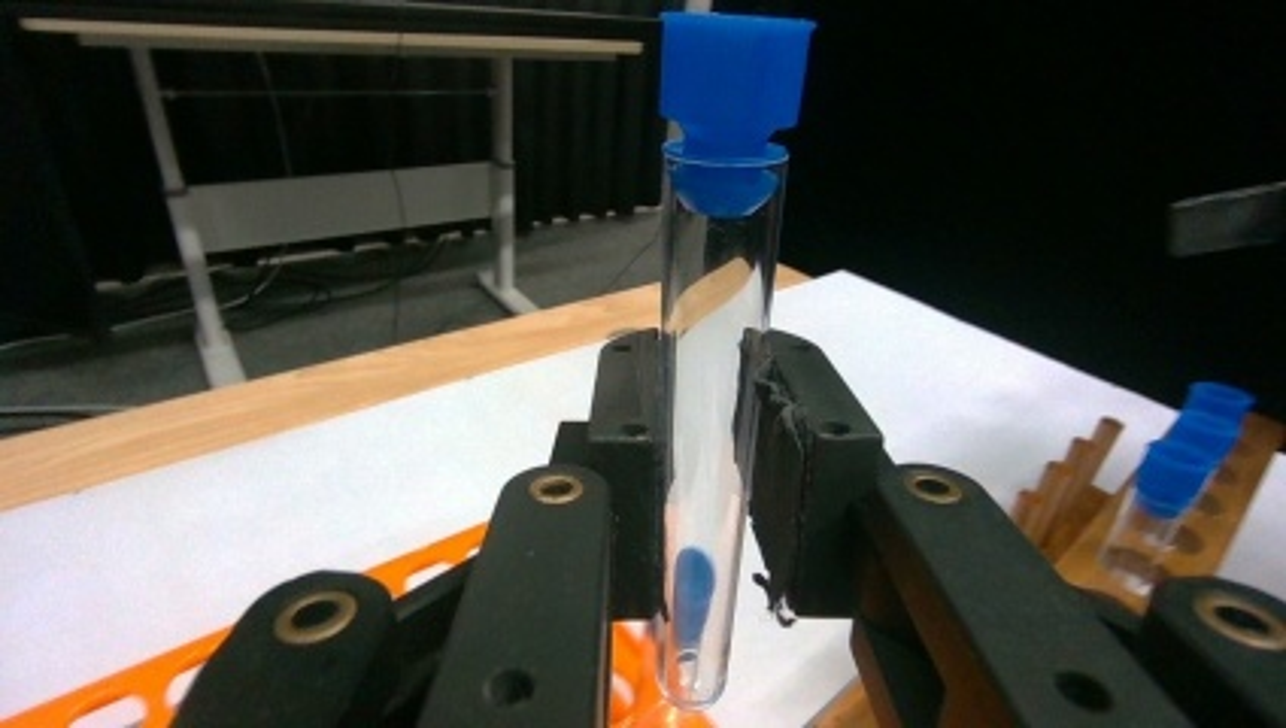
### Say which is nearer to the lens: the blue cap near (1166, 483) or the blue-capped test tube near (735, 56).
blue-capped test tube

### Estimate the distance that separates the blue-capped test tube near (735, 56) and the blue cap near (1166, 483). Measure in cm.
20.3

